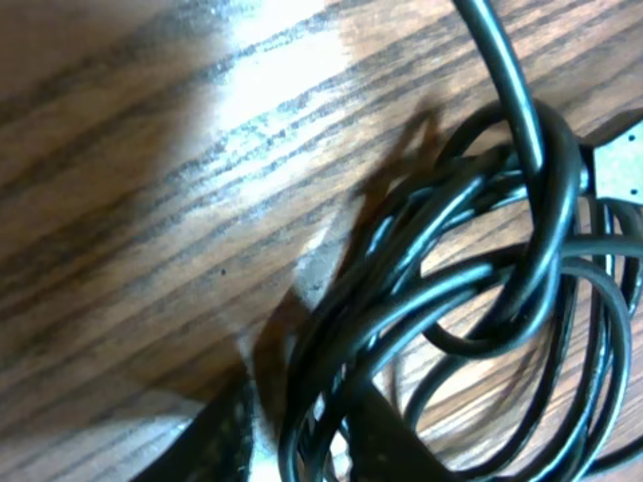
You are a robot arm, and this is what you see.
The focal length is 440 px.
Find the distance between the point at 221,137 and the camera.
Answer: 2.8 inches
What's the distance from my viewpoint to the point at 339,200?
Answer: 3.4 inches
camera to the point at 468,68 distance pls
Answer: 3.5 inches
